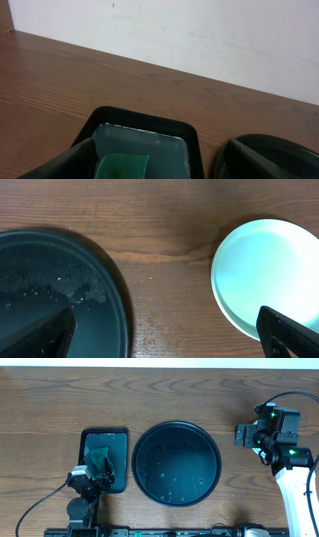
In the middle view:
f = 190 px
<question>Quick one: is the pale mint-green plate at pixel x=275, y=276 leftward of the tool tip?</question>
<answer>No.</answer>
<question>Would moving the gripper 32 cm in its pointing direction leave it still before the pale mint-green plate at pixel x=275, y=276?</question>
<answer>No.</answer>
